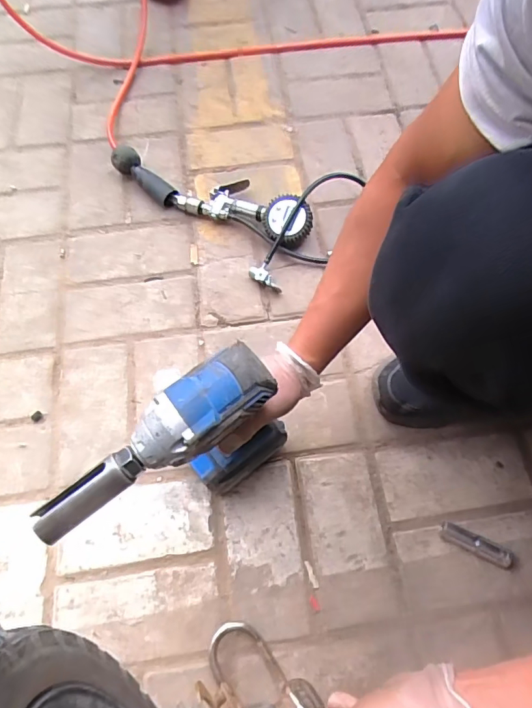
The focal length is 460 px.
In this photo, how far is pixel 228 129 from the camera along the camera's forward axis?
79.5 cm

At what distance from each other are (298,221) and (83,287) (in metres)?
0.333

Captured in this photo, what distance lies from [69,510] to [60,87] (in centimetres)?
79.4

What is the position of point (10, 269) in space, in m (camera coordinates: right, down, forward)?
(-0.386, -0.129, 0.704)

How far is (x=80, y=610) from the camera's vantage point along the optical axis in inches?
20.92

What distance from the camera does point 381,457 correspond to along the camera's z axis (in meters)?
0.594

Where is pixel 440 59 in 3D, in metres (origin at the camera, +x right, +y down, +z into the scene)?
(0.342, -0.577, 0.890)

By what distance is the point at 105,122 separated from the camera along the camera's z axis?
0.788m

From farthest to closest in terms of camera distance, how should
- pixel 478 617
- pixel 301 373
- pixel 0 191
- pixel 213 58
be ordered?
pixel 213 58 → pixel 0 191 → pixel 478 617 → pixel 301 373

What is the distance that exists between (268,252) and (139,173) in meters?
0.249

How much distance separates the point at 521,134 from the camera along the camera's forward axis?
0.250 metres

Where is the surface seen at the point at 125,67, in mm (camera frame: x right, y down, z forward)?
(-256, -524, 839)

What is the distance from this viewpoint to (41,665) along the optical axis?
1.011ft

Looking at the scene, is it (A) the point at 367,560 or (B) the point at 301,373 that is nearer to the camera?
(B) the point at 301,373

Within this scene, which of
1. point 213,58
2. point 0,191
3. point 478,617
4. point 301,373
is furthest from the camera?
point 213,58

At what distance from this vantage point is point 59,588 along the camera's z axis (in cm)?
54.1

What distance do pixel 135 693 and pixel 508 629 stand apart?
15.41 inches

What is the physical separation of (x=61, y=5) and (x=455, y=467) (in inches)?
43.82

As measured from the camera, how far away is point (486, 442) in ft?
1.955

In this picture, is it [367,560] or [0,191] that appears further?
[0,191]

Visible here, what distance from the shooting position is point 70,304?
0.680 metres

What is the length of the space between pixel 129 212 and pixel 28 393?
1.023ft

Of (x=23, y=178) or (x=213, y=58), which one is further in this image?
(x=213, y=58)
